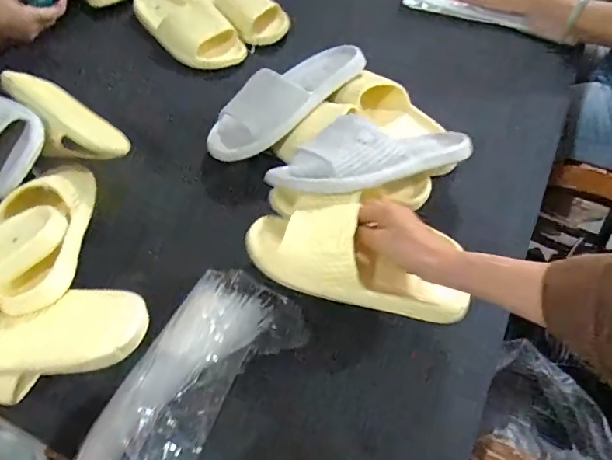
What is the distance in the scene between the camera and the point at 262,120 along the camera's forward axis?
0.696 metres

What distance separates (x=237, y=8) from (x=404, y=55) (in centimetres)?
36.0

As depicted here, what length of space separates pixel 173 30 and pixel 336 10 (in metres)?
0.357

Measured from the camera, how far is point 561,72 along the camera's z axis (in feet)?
3.310

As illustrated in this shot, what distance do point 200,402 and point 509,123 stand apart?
923 mm

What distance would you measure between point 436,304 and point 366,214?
0.392 ft

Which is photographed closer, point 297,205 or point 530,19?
point 297,205

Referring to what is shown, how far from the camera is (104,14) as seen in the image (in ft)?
3.109

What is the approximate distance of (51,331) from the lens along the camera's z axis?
1.625ft

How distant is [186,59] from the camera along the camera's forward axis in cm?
85.6

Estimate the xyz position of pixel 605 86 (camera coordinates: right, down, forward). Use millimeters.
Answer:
(604, -289, 1022)

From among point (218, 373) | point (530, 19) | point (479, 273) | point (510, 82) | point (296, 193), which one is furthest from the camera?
point (510, 82)

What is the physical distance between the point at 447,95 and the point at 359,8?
276mm

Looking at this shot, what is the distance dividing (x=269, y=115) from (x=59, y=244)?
0.314 meters

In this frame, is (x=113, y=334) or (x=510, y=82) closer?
(x=113, y=334)

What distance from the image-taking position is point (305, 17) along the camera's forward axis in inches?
43.07

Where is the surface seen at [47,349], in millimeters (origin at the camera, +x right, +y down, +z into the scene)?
(-243, 112, 477)

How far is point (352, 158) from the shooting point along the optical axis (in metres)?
0.592

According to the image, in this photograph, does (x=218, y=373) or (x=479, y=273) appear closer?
(x=479, y=273)

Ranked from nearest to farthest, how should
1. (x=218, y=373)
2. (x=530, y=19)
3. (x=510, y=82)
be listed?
(x=218, y=373)
(x=530, y=19)
(x=510, y=82)

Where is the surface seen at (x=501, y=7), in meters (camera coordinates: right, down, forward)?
(0.372, -0.424, 0.964)

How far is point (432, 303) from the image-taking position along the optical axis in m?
0.529

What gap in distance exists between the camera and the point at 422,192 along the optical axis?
0.693 m
